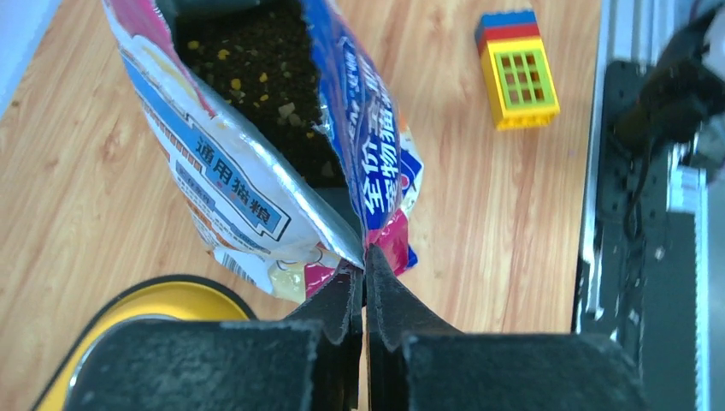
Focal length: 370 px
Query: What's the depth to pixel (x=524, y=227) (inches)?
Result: Roughly 16.0 in from the viewpoint.
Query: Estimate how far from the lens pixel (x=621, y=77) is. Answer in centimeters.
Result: Pixel (x=621, y=77) sits about 44.1 cm away.
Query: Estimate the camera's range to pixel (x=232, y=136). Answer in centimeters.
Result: Depth: 12.7 cm.
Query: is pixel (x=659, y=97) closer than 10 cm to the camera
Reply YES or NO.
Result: NO.
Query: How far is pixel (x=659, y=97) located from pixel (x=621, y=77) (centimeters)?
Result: Roughly 13.8 cm.
